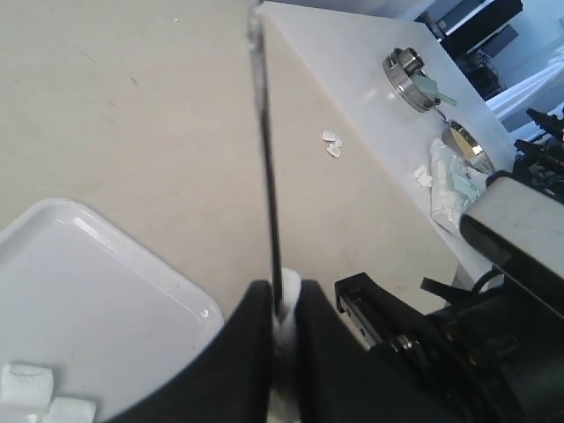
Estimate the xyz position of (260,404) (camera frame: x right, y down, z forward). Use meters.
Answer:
(-0.003, 0.030, 0.062)

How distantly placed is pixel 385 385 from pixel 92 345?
0.331m

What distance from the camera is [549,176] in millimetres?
1385

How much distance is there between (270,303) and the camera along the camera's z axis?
99 millimetres

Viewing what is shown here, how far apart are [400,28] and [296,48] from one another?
40.56 inches

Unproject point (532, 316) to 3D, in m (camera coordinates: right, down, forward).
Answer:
(0.126, 0.063, 0.219)

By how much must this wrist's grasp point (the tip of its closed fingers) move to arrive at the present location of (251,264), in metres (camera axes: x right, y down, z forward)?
(-0.036, 0.053, 0.383)

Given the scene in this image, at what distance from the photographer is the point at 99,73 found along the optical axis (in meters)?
0.522

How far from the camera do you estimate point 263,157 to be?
0.645 meters

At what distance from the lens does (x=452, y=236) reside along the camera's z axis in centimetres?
90.7

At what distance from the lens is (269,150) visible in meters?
0.664

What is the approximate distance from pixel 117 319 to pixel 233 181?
246mm

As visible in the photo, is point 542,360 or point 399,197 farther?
point 399,197

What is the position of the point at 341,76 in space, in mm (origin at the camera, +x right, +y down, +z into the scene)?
(143, -275, 1039)

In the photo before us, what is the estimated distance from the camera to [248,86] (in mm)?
734

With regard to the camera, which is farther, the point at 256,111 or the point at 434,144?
the point at 434,144

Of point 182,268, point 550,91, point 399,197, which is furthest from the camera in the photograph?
point 550,91

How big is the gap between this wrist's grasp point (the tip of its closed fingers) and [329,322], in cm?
3.1

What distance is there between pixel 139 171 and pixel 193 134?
0.114 m

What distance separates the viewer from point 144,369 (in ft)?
1.169

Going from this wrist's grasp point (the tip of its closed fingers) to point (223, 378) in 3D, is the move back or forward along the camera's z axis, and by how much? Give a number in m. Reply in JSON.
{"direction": "back", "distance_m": 0.050}

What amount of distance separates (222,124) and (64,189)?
26.3 centimetres

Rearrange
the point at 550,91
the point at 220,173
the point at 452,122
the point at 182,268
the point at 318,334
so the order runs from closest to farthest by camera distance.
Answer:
the point at 318,334 < the point at 182,268 < the point at 220,173 < the point at 452,122 < the point at 550,91

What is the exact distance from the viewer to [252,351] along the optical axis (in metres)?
0.080

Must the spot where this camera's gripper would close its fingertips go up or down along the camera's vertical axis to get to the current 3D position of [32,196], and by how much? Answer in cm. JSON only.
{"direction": "up", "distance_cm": 2.7}

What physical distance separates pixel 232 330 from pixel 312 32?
109.0 cm

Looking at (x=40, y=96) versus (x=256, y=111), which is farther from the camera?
(x=256, y=111)
